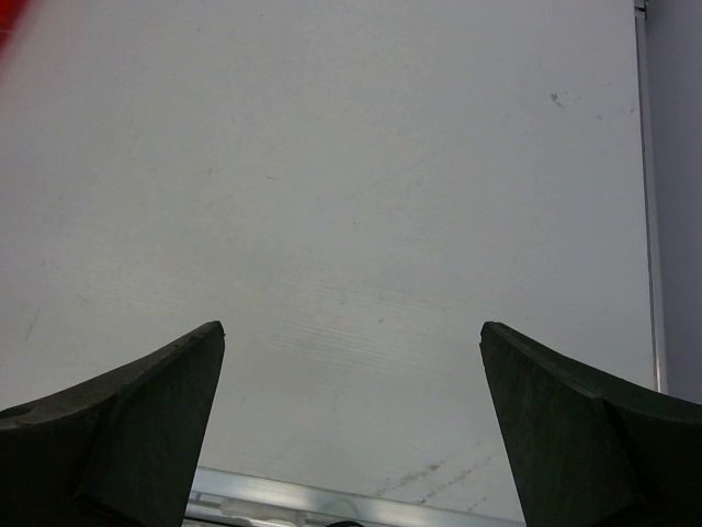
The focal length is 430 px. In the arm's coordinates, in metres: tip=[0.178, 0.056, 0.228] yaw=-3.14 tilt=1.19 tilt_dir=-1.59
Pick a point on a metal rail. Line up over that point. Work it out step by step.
Metal rail: pixel (329, 494)
Going straight down, the gripper lands at: (336, 387)
Error right in the picture ≈ -0.005 m
Error up in the picture ≈ -0.085 m
Picture right, in the arm's axes = (cos(yaw), sin(yaw)) = (cos(-3.14), sin(-3.14)) = (-1.000, -0.002)
Picture up, in the arm's axes = (-sin(yaw), cos(yaw)) = (0.002, -1.000)
Move = error right * picture right + error up * picture up = -0.005 * (-1.000, -0.002) + (-0.085) * (0.002, -1.000) = (0.005, 0.085) m
New position = tip + move = (0.178, 0.056) + (0.005, 0.085) = (0.183, 0.141) m
Length of the move = sqrt(0.005^2 + 0.085^2) = 0.085 m
Already lined up (within 0.02 m)? 0.085 >= 0.02, so no
